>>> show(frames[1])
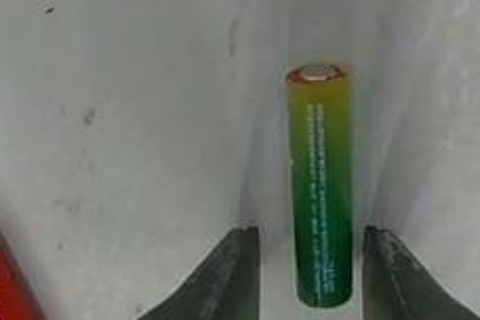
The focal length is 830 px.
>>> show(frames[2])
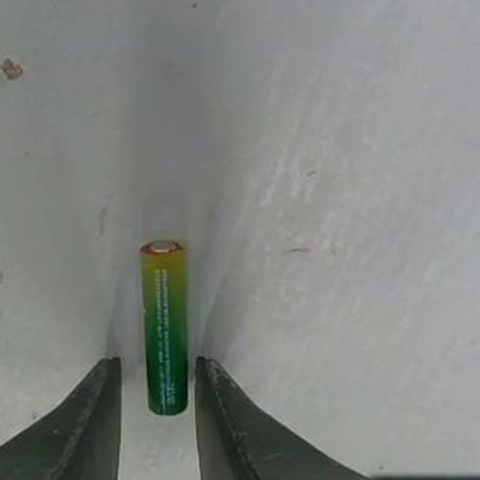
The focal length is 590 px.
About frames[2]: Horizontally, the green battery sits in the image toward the left.
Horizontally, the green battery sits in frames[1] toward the right.
